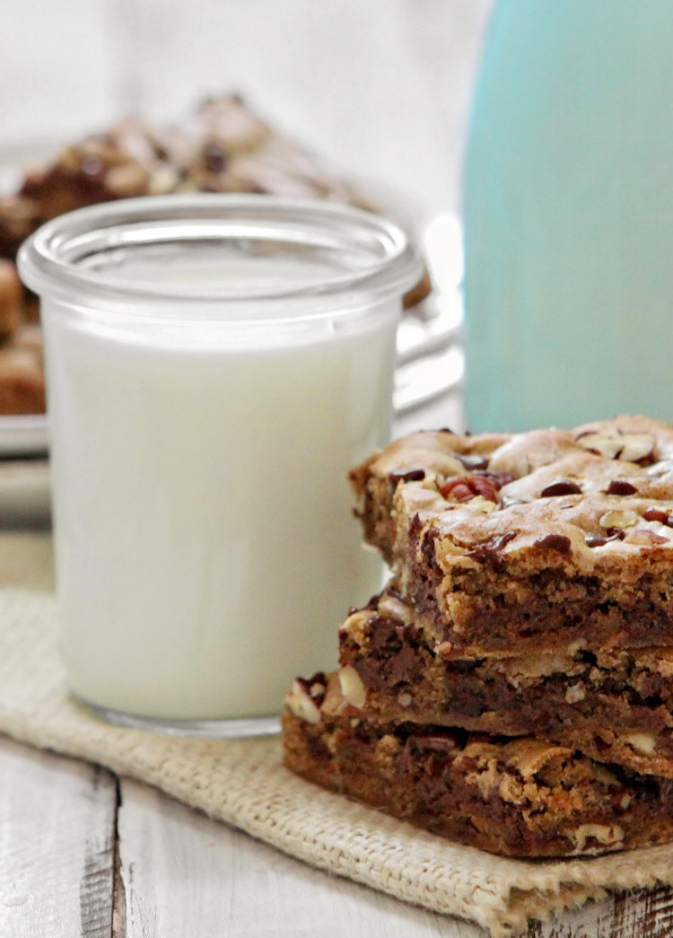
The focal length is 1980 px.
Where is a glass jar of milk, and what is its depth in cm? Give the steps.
Position in the image: (211, 442)
Edge pixels: (185, 728), (233, 199)
Apparent span = √((233 − 185)² + (728 − 199)²) = 531 px
True span ≈ 9.1 cm
Distance = focal length × true span / apparent span = 1980 × 9.1 / 531 = 33.9 cm
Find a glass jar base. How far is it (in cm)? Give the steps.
Position in the image: (189, 725)
Edge pixels: (77, 699), (279, 731)
Apparent span = √((279 − 77)² + (731 − 699)²) = 205 px
True span ≈ 3.6 cm
Distance = focal length × true span / apparent span = 1980 × 3.6 / 205 = 34.8 cm
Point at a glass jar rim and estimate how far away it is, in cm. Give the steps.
Position in the image: (217, 224)
Edge pixels: (21, 249), (412, 247)
Apparent span = √((412 − 21)² + (249 − 247)²) = 391 px
True span ≈ 7.1 cm
Distance = focal length × true span / apparent span = 1980 × 7.1 / 391 = 36.0 cm
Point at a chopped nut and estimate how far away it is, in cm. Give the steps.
Position in the image: (618, 444)
Edge pixels: (577, 441), (653, 449)
Apparent span = √((653 − 577)² + (449 − 441)²) = 76 px
True span ≈ 1.3 cm
Distance = focal length × true span / apparent span = 1980 × 1.3 / 76 = 33.9 cm
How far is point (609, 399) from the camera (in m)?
0.380
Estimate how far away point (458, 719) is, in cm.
30.6
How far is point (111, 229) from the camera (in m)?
0.362
